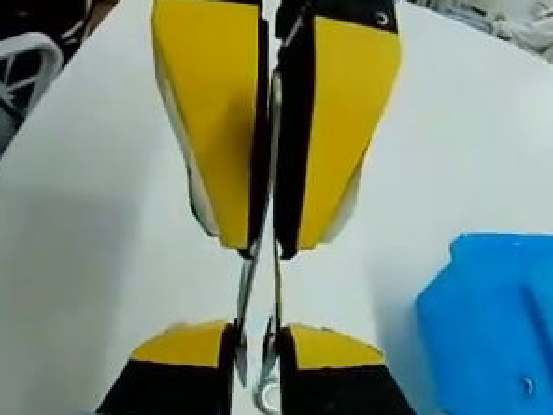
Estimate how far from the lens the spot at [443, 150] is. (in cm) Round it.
33
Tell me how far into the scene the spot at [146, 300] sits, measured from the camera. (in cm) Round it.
17
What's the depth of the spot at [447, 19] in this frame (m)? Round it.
0.68
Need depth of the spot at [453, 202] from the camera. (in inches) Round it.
11
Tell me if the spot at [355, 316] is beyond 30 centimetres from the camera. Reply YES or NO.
NO
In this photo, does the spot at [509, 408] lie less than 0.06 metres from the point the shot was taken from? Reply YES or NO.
NO
